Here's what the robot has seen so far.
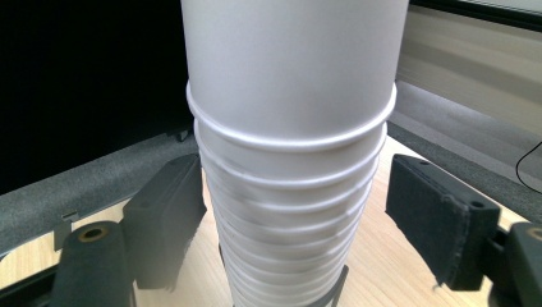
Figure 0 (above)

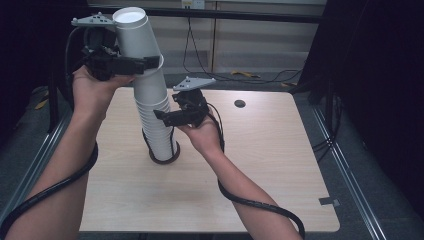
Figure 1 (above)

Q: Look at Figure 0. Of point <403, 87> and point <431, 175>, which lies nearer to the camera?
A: point <431, 175>
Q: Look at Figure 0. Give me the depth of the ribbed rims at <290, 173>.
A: approx. 96 mm
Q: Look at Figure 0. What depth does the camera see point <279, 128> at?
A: approx. 86 mm
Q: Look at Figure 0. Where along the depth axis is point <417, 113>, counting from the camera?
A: approx. 1641 mm
